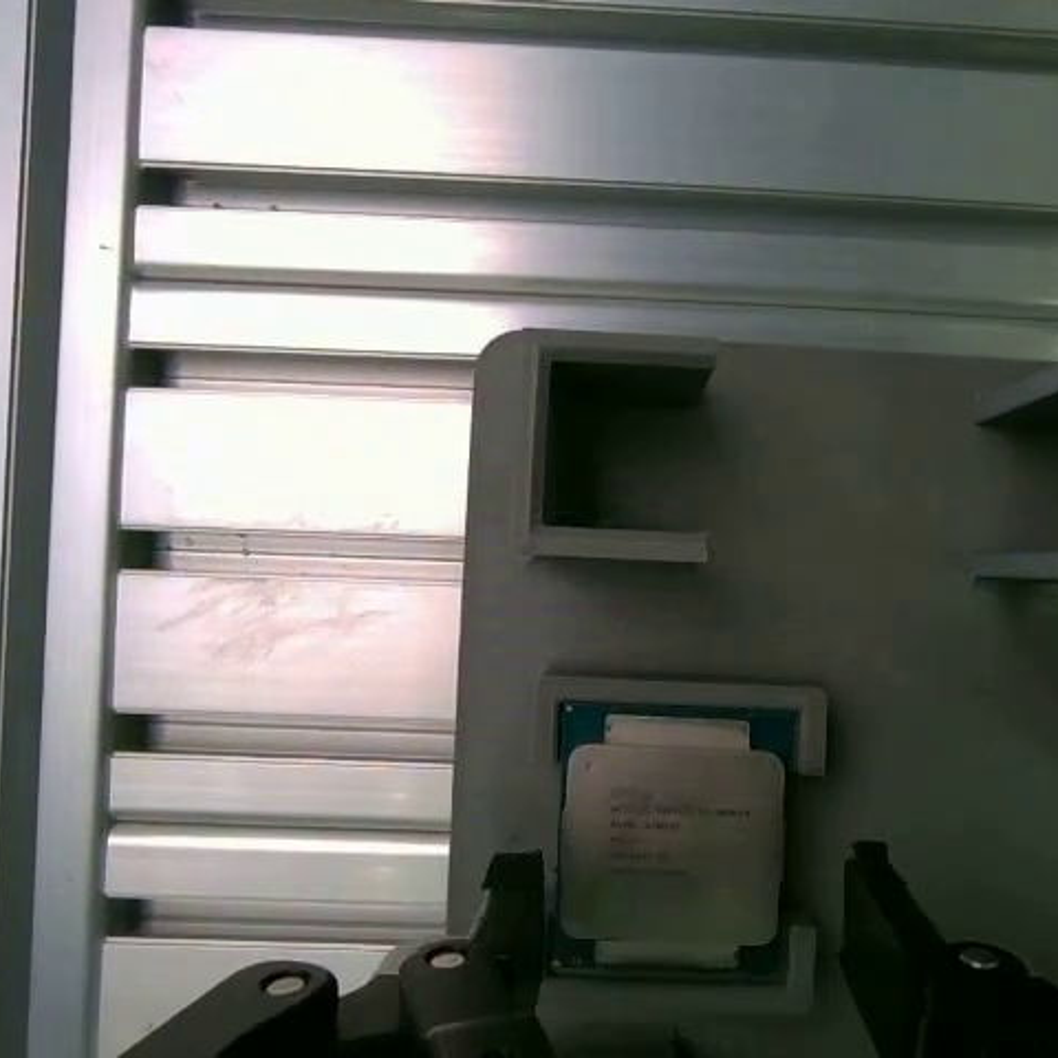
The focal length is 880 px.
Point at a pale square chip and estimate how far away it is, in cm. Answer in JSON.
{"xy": [673, 827], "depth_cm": 16.9}
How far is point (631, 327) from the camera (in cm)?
19.4
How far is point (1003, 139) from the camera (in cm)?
19.6
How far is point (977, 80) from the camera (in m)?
0.196
